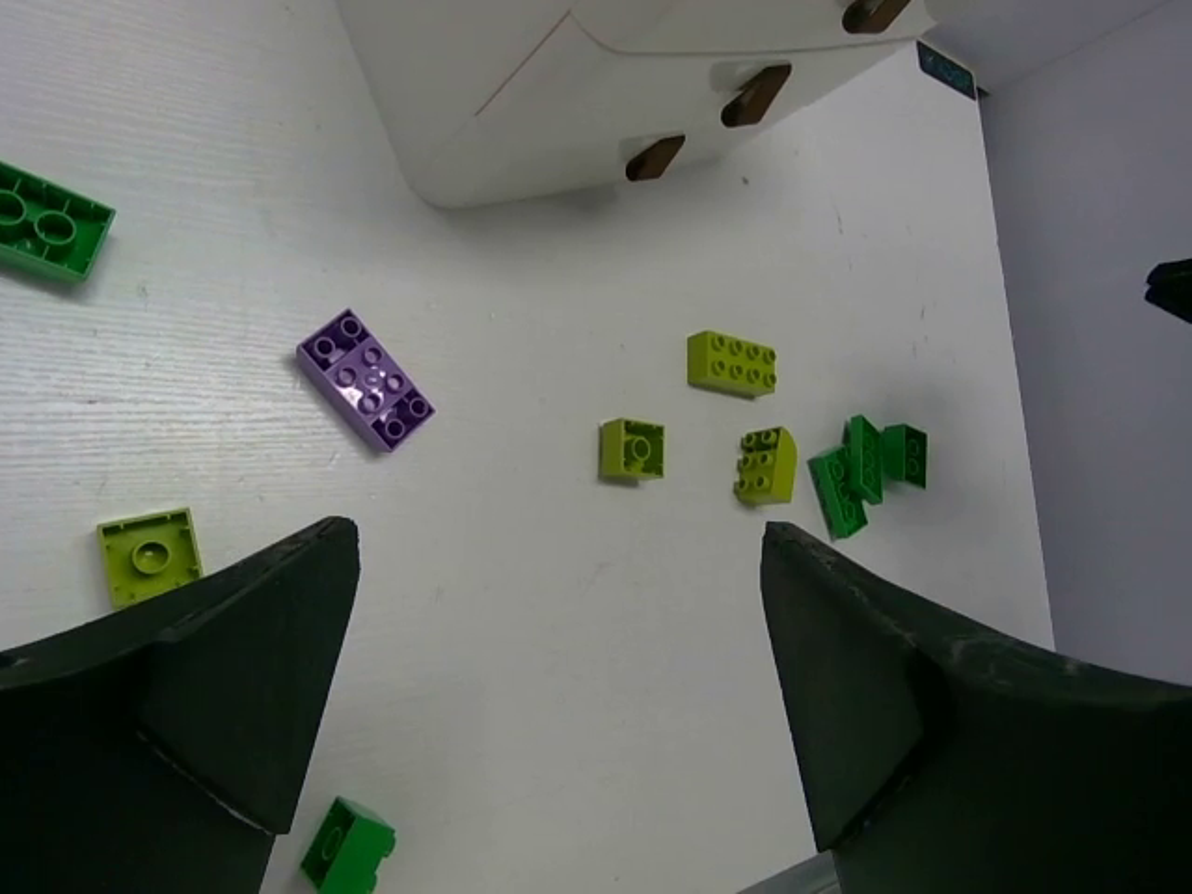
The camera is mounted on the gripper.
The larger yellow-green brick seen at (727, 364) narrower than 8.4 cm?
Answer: yes
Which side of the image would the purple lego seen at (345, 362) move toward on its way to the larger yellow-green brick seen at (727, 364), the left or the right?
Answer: right
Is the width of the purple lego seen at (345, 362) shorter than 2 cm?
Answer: no
